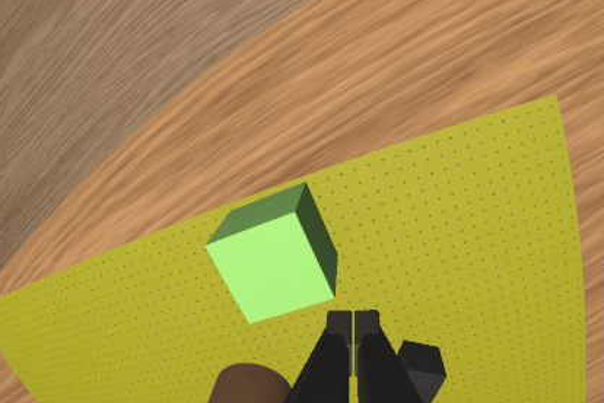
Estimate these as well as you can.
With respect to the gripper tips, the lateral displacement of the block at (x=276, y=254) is 4 cm to the left.
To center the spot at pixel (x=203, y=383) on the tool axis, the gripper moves 14 cm to the left and 20 cm down.
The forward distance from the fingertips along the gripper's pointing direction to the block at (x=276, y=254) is 11 cm.
